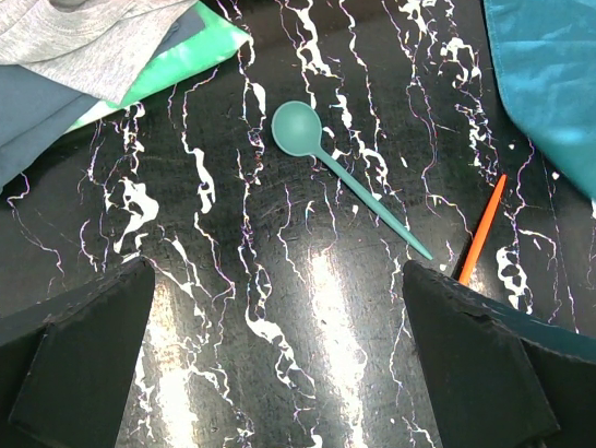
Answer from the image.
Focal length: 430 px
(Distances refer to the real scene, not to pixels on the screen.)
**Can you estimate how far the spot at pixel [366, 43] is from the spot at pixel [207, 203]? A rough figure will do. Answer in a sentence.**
As the crow flies, the spot at pixel [207, 203] to the spot at pixel [366, 43] is 19 cm.

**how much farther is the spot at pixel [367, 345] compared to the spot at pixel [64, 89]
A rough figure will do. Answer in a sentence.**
The range offset of the spot at pixel [367, 345] beyond the spot at pixel [64, 89] is 6 cm.

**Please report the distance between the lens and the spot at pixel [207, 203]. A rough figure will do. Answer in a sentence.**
The spot at pixel [207, 203] is at a depth of 34 cm.

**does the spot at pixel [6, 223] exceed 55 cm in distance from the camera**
No

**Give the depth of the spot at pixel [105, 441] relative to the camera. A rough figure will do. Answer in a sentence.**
From the viewpoint of this photo, the spot at pixel [105, 441] is 11 cm away.

